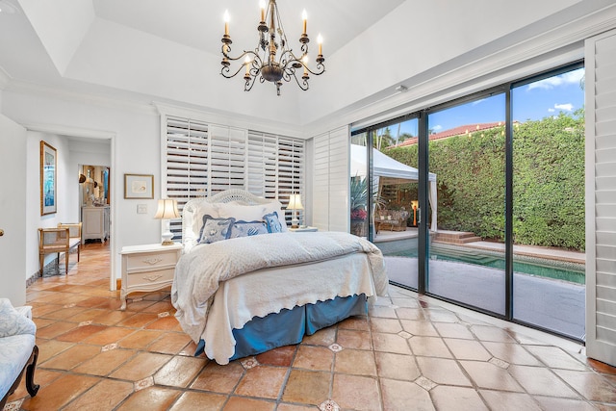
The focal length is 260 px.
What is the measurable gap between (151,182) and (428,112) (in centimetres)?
386

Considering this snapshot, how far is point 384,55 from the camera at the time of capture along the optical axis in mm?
2990

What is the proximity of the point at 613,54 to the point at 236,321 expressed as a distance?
10.9 ft

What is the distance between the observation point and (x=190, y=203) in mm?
3762

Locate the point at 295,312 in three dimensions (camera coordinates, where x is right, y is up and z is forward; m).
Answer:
(-0.11, -0.91, 2.24)

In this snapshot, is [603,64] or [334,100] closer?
[603,64]

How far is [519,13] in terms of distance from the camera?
2.04m

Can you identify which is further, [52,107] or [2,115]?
[52,107]

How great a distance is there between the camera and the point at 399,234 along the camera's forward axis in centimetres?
375

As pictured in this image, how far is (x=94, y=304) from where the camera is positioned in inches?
118

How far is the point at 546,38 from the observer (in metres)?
2.15

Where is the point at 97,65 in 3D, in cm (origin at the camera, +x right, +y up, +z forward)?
(-241, 160, 302)

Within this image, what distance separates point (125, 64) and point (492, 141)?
4250 mm

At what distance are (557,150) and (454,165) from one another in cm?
90

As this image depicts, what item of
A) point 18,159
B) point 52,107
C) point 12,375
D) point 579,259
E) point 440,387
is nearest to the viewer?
point 12,375

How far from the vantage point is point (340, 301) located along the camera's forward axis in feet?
8.41

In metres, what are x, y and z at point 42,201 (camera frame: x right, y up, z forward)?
(-4.29, 0.06, 4.25)

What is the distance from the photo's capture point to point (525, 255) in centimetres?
253

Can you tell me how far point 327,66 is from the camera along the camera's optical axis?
12.4 feet

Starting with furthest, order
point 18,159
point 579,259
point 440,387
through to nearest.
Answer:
point 18,159 > point 579,259 > point 440,387

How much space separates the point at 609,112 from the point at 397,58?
5.92ft

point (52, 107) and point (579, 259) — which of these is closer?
point (579, 259)

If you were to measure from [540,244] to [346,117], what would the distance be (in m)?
2.92
